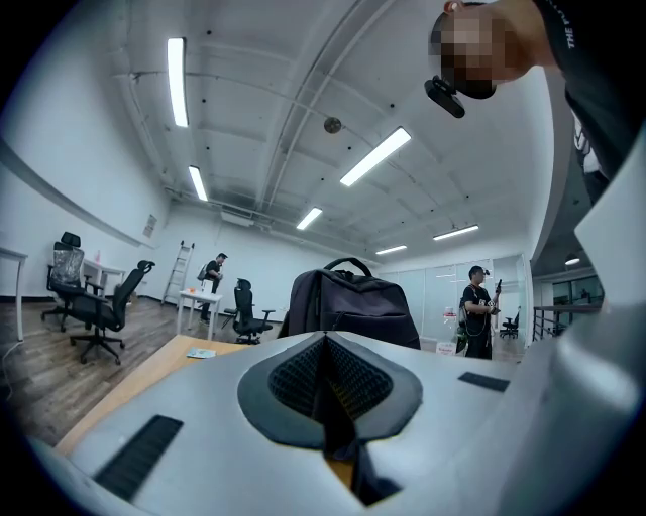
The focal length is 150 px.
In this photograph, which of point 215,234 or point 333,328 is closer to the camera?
point 333,328

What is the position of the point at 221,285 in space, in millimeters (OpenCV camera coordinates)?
(-2884, 806, 3829)

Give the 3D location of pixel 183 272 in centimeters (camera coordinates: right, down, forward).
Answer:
(-389.3, 42.6, 335.9)

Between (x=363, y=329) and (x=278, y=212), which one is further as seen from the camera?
(x=278, y=212)

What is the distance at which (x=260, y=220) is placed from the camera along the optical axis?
4.280 meters

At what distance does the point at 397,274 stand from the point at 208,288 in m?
6.036

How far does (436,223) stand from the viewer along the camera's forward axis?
4.245 m

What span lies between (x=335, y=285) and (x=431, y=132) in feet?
10.318

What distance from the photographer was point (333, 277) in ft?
1.128

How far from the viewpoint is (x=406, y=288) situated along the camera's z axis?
17.220ft

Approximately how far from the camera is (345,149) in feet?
8.240

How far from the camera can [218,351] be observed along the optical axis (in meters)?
0.547

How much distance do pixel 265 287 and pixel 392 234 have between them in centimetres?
459.1

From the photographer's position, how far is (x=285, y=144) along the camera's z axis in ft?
7.959

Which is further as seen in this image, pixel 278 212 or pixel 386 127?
pixel 278 212

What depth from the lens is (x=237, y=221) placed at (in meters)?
4.085

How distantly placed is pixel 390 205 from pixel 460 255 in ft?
9.463

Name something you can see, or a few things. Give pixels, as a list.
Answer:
- person (474, 320)
